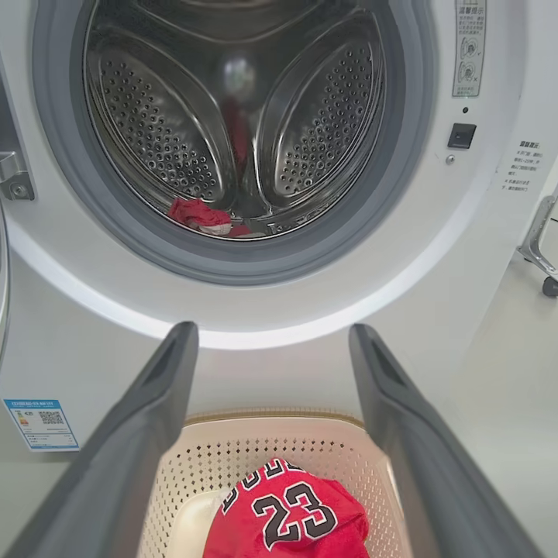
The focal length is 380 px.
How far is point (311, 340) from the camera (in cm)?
43.5
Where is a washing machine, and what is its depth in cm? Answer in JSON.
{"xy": [91, 171], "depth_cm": 32.6}
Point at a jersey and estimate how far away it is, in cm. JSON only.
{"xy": [291, 514], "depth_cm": 42.3}
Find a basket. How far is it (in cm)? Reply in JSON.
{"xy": [226, 446], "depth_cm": 47.6}
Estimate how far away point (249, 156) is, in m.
0.667
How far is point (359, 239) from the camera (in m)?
0.382
